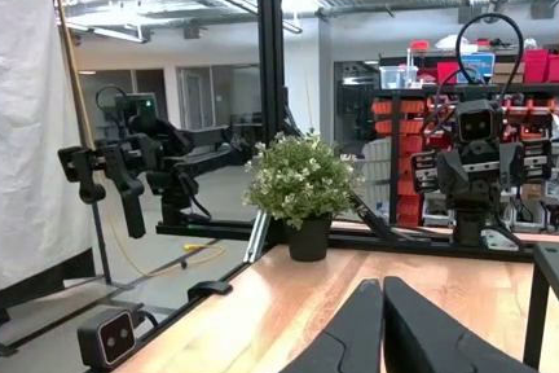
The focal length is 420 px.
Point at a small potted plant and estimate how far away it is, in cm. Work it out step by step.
Position in the image: (303, 183)
Endpoints: (273, 217), (342, 159)
Size in the image = sqrt((342 - 273)**2 + (217 - 159)**2) = 90 px
Actual size ~ 13.9 cm
Distance = focal length * actual size / size in the image = 420 * 13.9 / 90 = 64.9 cm
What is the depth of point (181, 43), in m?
4.299
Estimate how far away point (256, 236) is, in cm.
77.0
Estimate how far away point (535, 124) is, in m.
2.562
